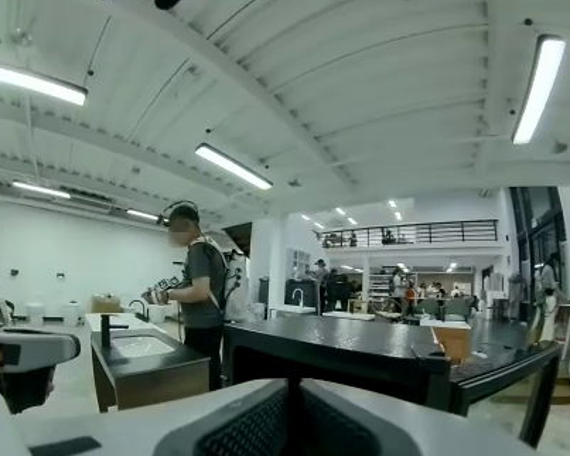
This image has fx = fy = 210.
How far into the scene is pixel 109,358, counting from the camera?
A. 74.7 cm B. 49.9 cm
A. 74.7 cm
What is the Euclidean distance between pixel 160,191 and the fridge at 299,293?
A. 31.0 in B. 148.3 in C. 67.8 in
B. 148.3 in
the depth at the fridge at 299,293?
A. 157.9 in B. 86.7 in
A. 157.9 in
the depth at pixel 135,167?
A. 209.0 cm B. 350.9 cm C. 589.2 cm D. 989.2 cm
B. 350.9 cm
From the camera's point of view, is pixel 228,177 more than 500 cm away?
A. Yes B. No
B. No
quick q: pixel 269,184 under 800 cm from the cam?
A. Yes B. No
A. Yes
